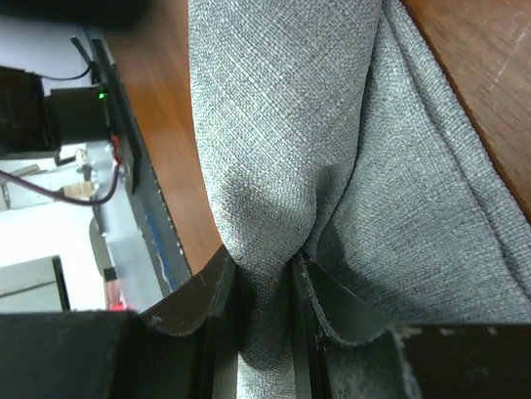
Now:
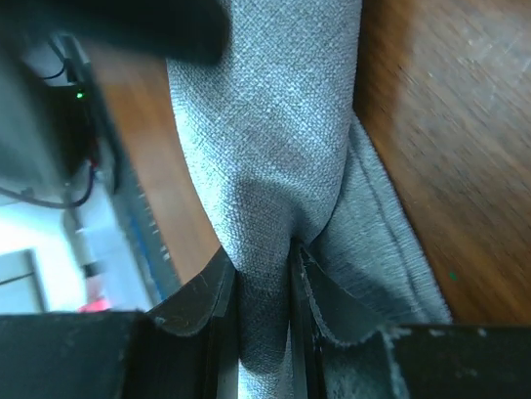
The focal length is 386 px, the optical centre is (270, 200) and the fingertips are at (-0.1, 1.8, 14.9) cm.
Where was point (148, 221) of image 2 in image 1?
[164, 217]
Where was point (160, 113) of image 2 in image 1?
[181, 112]
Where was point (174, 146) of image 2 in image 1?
[192, 144]
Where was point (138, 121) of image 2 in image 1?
[159, 121]
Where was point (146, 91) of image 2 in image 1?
[167, 88]
